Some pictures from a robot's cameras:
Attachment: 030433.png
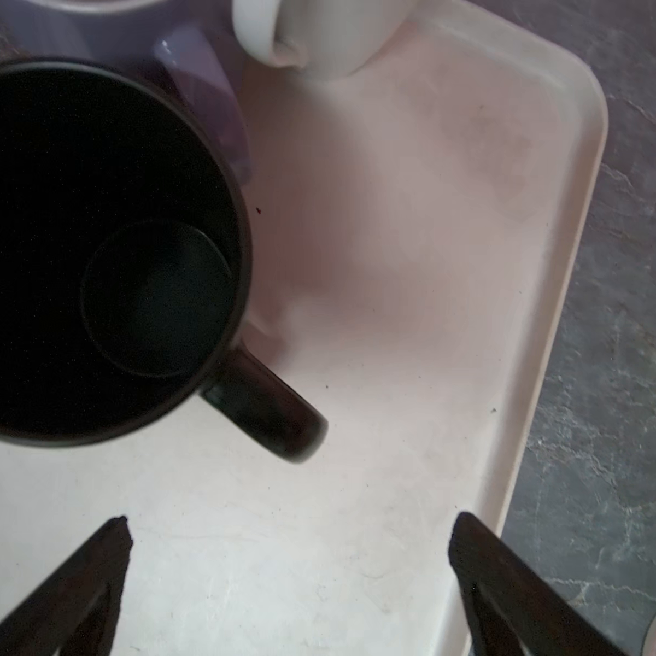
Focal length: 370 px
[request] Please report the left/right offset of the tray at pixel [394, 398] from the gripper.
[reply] right by 5.4 centimetres
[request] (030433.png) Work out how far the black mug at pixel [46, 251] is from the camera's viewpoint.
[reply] 13.7 centimetres
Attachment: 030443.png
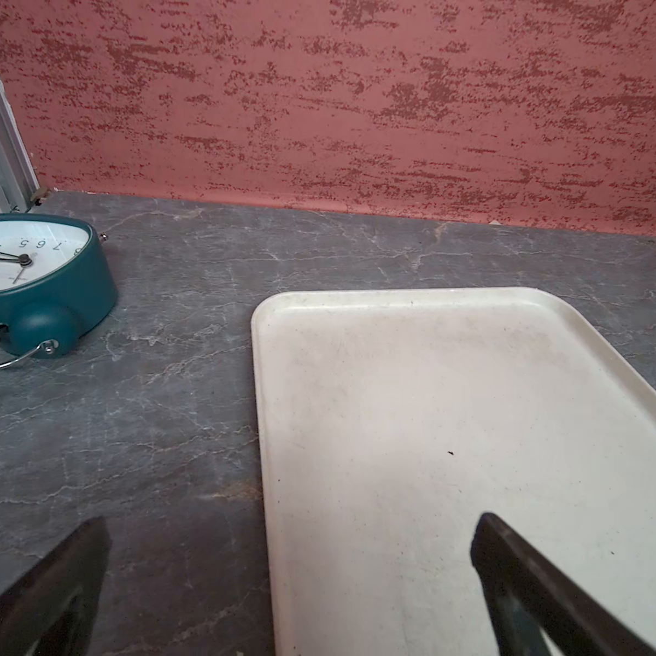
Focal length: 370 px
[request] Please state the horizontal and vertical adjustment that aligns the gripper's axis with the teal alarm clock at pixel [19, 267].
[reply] left by 16.6 centimetres and up by 1.5 centimetres
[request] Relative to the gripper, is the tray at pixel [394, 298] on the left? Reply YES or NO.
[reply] NO
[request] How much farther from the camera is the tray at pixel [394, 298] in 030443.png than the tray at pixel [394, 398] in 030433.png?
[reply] 12.0 centimetres
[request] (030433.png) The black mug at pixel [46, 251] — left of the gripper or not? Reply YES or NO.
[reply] YES
